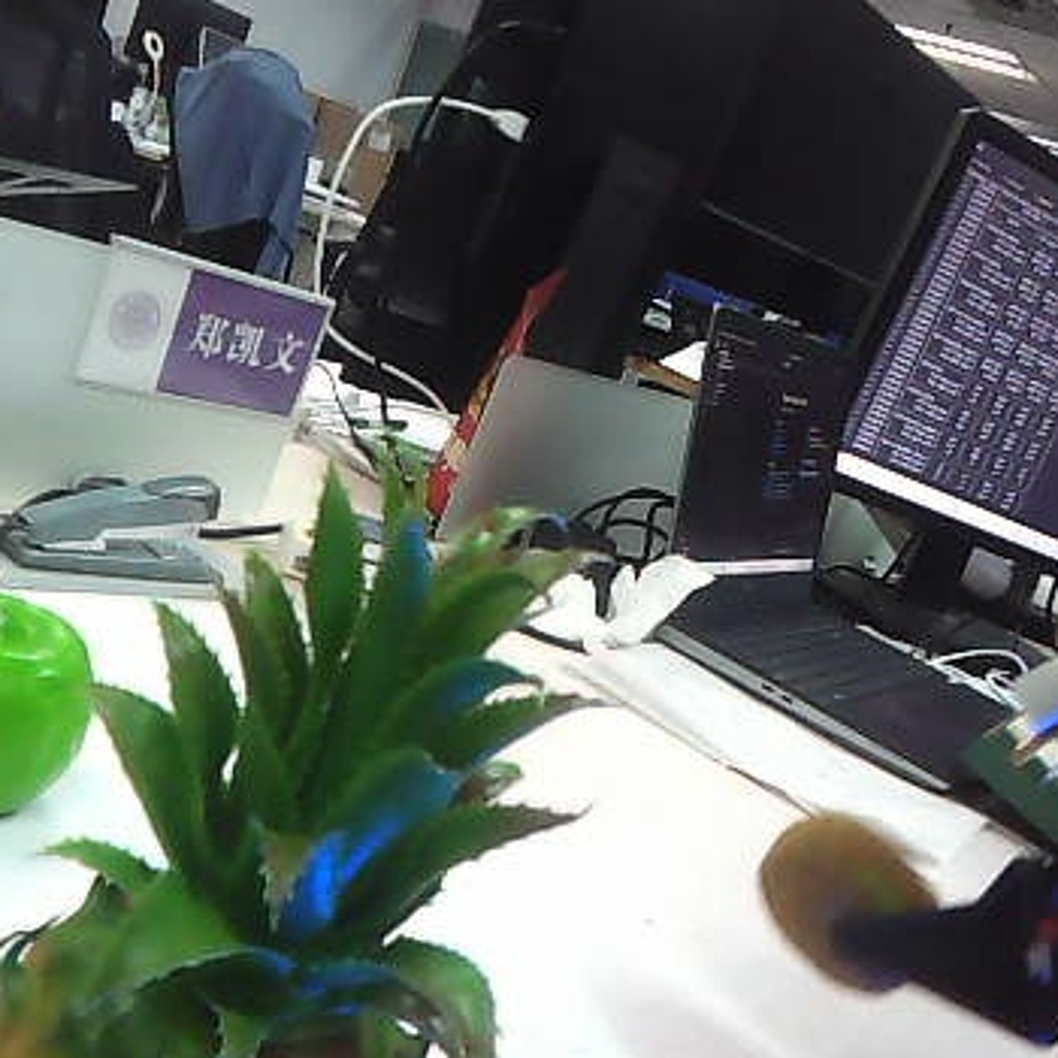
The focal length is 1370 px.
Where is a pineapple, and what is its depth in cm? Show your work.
Pixel: (216, 1035)
Edge pixels: (75, 841), (494, 1031)
Apparent span = sqrt((494 - 75)^2 + (1031 - 841)^2) = 460 px
Real span ≈ 8.4 cm
Distance = focal length * real span / apparent span = 1370 * 8.4 / 460 = 25.0 cm
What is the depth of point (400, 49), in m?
5.938
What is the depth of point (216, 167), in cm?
338.2
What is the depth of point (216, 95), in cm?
336.8
